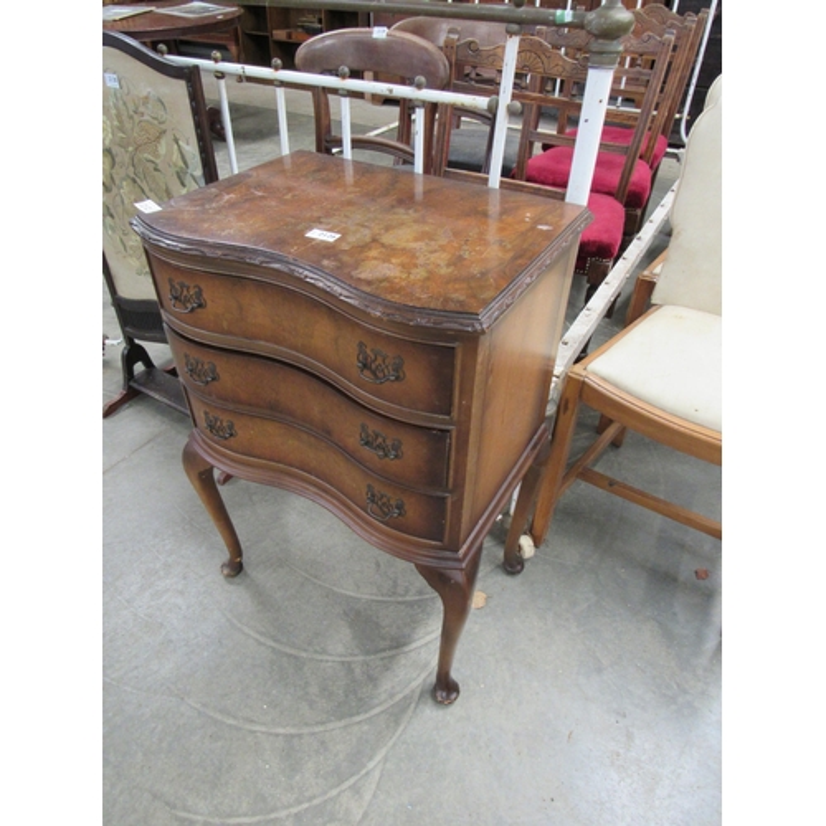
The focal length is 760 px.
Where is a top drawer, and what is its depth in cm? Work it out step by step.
Pixel: (306, 337)
Edges: (154, 278), (451, 390)
Size in pixels = √((451 − 154)² + (390 − 278)²) = 317 px
True size ≈ 43.5 cm
Depth = focal length × true size / size in pixels = 760 × 43.5 / 317 = 104.3 cm
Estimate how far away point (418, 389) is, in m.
0.96
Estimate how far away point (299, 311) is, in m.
1.03
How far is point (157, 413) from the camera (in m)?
2.02
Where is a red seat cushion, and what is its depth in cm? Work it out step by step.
Pixel: (602, 174)
Edges: (527, 162), (650, 184)
Size in pixels = √((650 − 527)² + (184 − 162)²) = 125 px
True size ≈ 38.6 cm
Depth = focal length × true size / size in pixels = 760 × 38.6 / 125 = 234.7 cm
